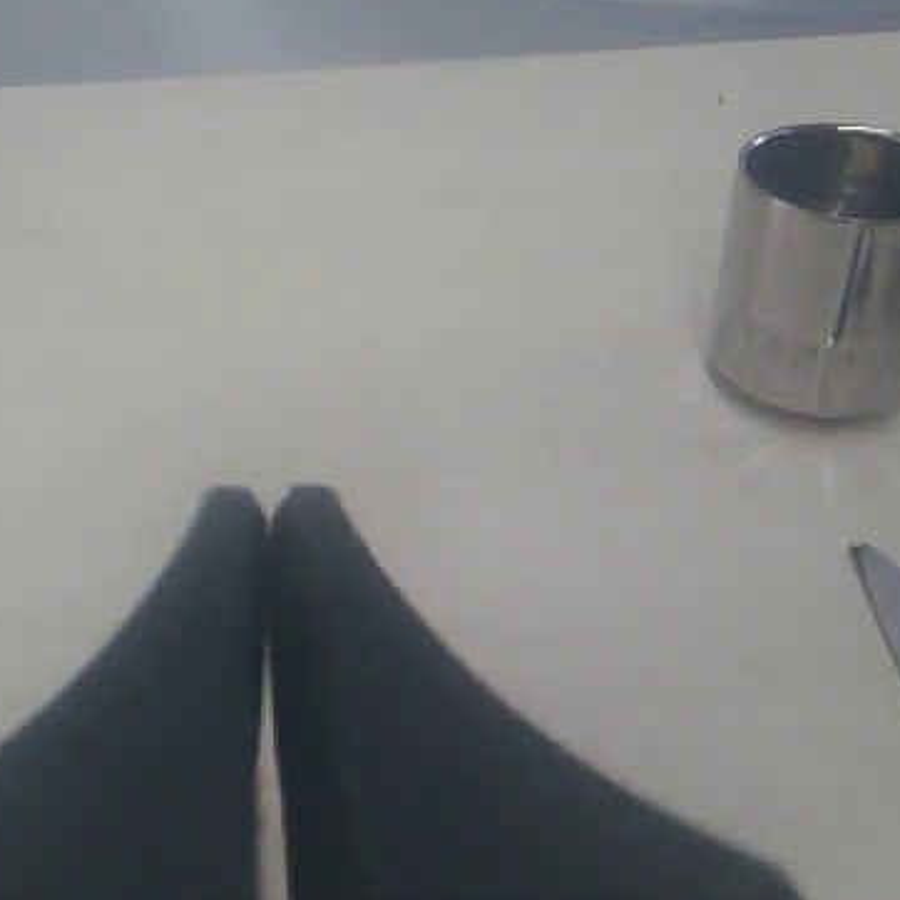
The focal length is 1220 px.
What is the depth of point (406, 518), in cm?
38.3
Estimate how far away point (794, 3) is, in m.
0.83
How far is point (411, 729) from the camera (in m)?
0.07
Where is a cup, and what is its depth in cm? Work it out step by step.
Position in the image: (781, 341)
Edges: (805, 413), (862, 127)
Size in the image = sqrt((862 - 805)^2 + (413 - 127)^2) = 292 px
Physical size: about 9.8 cm
Distance from the camera = focal length * physical size / size in the image = 1220 * 9.8 / 292 = 40.9 cm
